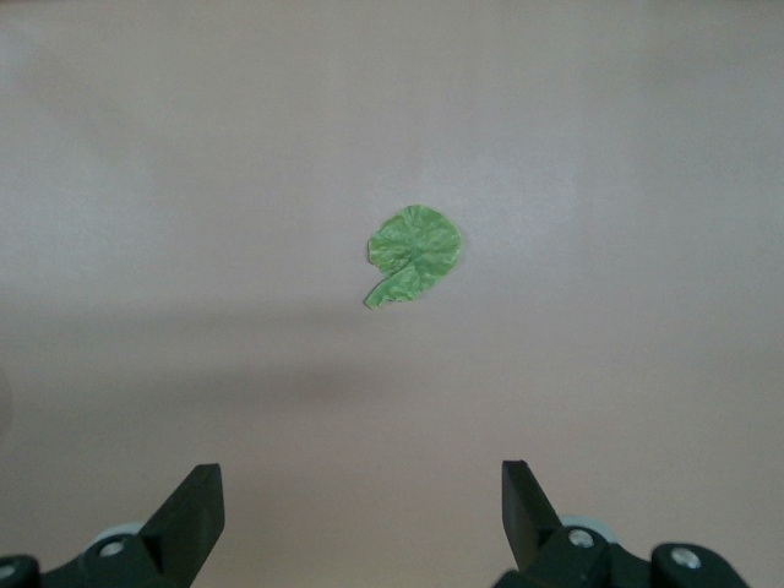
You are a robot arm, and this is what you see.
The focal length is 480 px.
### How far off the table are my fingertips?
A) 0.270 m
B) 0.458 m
B

